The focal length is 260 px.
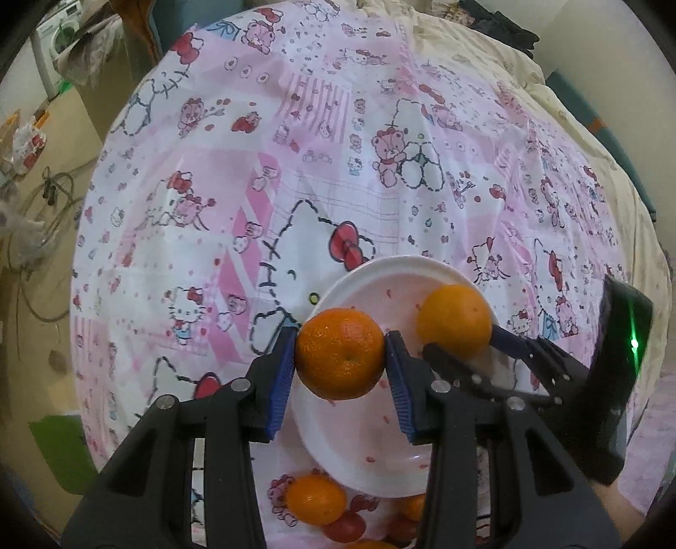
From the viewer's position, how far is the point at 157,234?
6.28 inches

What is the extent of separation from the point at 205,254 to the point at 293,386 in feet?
0.353

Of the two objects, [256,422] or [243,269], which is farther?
[243,269]

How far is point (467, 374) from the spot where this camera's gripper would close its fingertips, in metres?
0.085

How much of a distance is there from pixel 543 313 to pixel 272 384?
33.4 cm

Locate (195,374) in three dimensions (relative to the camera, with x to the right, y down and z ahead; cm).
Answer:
(-9.2, 6.6, 13.8)

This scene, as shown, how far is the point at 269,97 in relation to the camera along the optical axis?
226mm

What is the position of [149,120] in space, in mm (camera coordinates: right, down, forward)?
(-187, -147, 172)

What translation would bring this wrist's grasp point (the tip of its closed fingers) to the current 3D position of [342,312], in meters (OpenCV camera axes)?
(0.002, -0.017, -0.018)

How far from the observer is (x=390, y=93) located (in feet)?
0.920

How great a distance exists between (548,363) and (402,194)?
20.5 cm

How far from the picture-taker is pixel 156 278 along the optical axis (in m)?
0.150

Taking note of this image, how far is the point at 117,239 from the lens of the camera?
16.9 centimetres

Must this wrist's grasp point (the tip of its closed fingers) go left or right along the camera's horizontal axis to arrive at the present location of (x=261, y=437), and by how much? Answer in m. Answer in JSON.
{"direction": "left", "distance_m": 0.022}

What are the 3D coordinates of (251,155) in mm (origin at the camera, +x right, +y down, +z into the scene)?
(-76, -101, 202)

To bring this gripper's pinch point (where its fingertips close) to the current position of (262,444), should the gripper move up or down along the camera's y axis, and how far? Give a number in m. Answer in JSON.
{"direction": "down", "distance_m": 0.083}

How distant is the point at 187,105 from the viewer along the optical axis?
0.635 ft

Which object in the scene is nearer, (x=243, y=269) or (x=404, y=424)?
(x=404, y=424)

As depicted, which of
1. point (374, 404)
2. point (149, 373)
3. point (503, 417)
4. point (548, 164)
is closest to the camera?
point (503, 417)

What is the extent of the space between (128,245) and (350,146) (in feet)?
0.770

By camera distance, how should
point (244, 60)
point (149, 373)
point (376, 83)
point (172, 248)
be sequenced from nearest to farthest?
1. point (149, 373)
2. point (172, 248)
3. point (244, 60)
4. point (376, 83)

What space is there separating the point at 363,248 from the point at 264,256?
0.084 meters

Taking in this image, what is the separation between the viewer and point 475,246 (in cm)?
25.6

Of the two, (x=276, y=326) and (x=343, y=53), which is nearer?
(x=276, y=326)

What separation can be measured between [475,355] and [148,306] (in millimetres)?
247

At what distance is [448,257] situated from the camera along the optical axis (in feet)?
0.778

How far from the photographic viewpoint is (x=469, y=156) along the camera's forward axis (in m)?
0.310
